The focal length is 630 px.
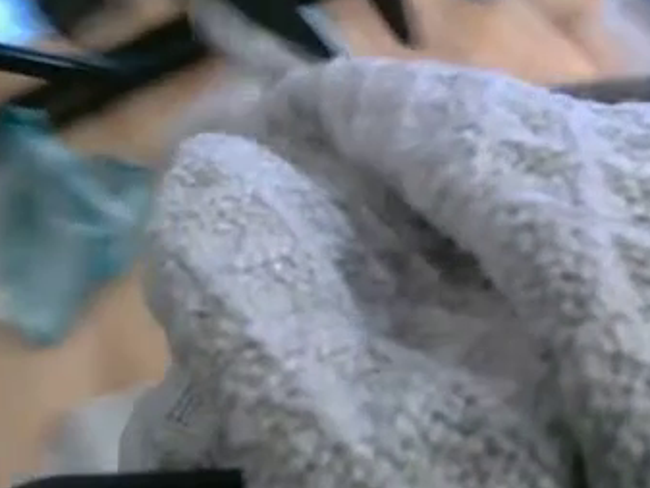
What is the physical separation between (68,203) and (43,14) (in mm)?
388

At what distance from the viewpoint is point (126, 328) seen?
56.0 centimetres

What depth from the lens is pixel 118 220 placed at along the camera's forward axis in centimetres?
58.9

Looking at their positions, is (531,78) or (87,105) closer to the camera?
(531,78)

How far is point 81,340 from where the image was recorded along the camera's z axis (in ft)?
1.861

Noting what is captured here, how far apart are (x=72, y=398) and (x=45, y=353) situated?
54 millimetres

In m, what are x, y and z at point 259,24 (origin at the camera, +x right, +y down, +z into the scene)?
(-0.024, -0.083, 0.241)

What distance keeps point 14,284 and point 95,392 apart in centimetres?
12.3

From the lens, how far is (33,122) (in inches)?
22.04

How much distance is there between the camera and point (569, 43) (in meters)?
0.589

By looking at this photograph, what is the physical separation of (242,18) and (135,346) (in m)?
0.373

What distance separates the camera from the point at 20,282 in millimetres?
580

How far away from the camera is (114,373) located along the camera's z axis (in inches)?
21.31

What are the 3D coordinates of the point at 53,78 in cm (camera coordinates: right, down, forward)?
(-26.6, -16.5, 66.5)

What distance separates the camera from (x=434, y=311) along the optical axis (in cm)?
7.7
